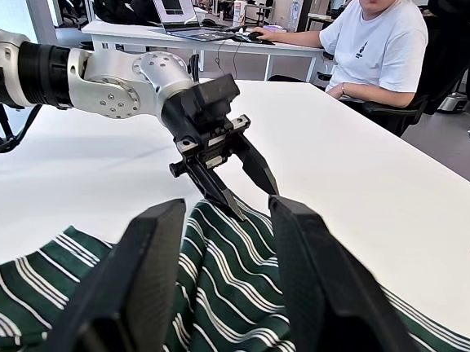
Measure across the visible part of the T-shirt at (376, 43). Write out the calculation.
True span: about 44.2 cm
Opposite edges: (321, 43), (427, 43)
Apparent span = 427 - 321 = 106 px
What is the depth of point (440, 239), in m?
0.29
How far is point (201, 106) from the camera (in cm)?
22.0
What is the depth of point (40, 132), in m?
0.39
